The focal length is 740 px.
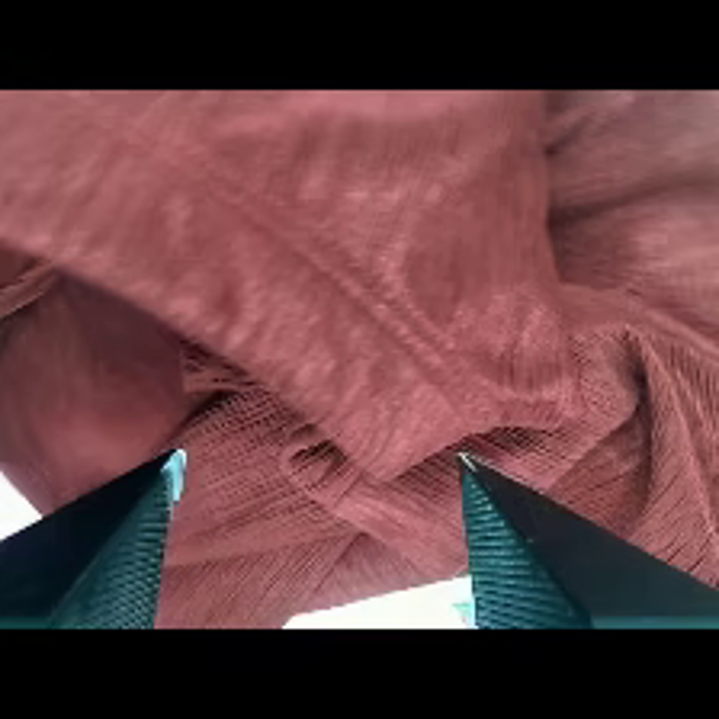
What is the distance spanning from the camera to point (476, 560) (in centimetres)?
18.3

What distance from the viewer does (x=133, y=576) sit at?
0.163 meters

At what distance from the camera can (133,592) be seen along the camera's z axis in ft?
0.539

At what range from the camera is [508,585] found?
0.536 ft

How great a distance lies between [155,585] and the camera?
0.184 metres
